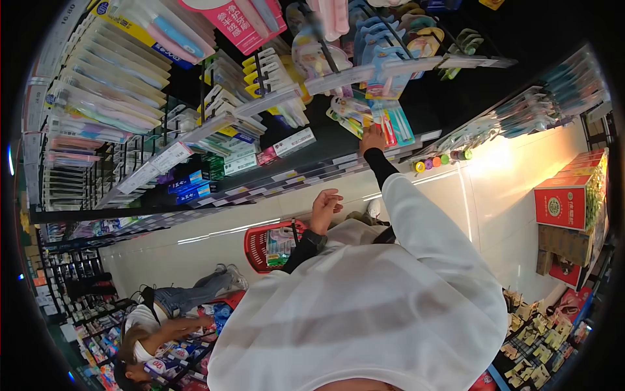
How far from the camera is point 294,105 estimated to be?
387 mm

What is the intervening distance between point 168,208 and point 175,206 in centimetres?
7.4

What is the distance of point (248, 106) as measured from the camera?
10.10 inches

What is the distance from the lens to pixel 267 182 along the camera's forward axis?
78.6 cm

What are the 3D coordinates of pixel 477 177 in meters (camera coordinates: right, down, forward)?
(1.523, -0.094, 1.448)

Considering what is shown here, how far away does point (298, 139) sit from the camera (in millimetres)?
699

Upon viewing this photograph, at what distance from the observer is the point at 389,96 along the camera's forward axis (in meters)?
0.431

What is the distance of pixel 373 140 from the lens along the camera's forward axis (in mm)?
607

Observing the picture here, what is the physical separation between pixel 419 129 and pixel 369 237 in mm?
461

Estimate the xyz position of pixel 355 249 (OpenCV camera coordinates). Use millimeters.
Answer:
(82, 131, 408)

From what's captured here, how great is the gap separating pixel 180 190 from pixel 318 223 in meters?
0.665

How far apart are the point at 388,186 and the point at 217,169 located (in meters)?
0.651

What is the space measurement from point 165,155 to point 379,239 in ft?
1.701

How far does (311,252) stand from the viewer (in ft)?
1.592

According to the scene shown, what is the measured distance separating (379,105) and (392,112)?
0.058 metres

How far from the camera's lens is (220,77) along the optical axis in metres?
0.352

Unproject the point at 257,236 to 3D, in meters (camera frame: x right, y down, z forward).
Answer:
(-0.416, 0.347, 1.341)

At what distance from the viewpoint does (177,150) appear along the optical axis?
291 mm
